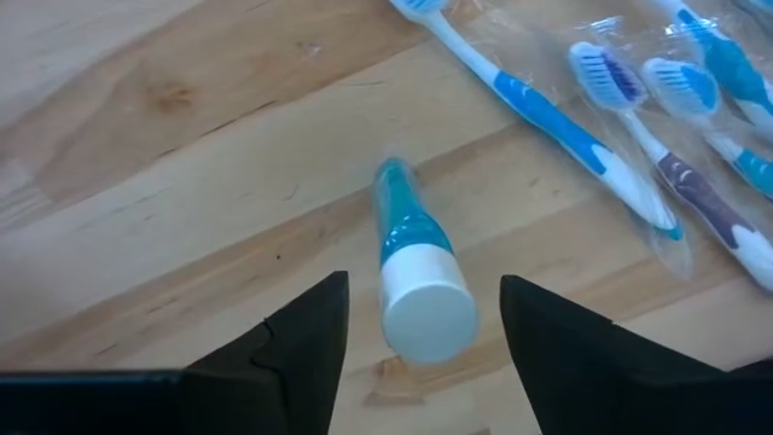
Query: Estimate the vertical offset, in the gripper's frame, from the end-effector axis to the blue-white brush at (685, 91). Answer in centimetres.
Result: The up/down move of the end effector in its own frame that lines it up with the blue-white brush at (685, 91) is 5.2cm up.
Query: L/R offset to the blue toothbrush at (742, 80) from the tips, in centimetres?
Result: Roughly 12.6cm to the right for the blue toothbrush at (742, 80).
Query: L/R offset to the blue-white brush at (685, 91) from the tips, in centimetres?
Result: Roughly 9.9cm to the right for the blue-white brush at (685, 91).
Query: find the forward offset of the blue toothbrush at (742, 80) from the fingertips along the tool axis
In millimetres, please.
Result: 63mm or so.
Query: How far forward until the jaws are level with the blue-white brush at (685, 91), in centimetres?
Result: Close to 5.5cm.
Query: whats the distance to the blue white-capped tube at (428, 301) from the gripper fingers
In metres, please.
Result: 0.023m in a straight line.
